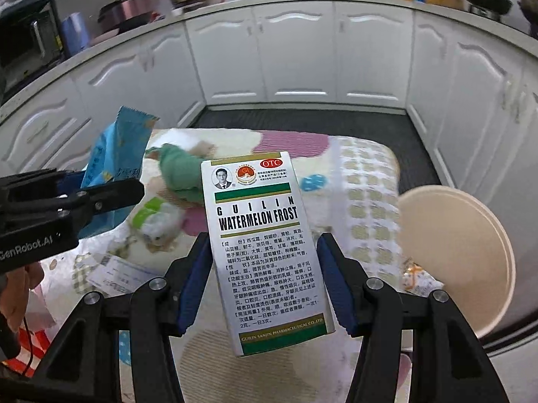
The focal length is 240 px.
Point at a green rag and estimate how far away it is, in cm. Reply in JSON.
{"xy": [179, 169], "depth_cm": 26.9}
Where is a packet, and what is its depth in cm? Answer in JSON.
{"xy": [272, 292], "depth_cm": 9.4}
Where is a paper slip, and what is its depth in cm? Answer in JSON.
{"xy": [114, 277], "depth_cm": 19.9}
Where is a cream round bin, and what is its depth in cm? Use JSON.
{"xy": [450, 232], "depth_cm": 33.4}
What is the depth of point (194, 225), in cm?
26.3
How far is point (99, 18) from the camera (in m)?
0.871
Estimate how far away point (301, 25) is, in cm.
108.7
